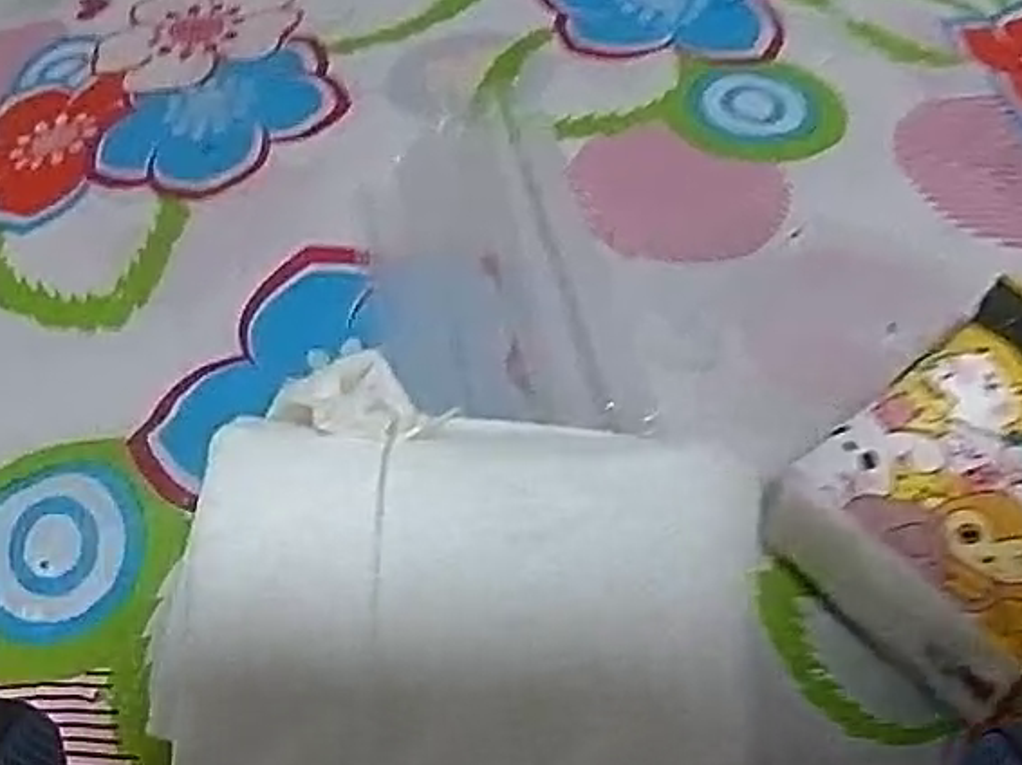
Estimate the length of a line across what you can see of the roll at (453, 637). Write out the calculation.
Real span ≈ 9.0 cm
Opposite edges: (163, 604), (755, 672)
Span in pixels = √((755 − 163)² + (672 − 604)²) = 596 px
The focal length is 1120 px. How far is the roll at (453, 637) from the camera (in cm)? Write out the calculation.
Distance from the camera = focal length × real span / span in pixels = 1120 × 9.0 / 596 = 16.9 cm
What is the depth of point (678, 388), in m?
0.220
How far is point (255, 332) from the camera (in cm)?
24.0
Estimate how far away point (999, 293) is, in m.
0.199
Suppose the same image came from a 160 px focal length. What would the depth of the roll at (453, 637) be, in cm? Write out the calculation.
Distance from the camera = focal length × real span / span in pixels = 160 × 9.0 / 596 = 2.4 cm
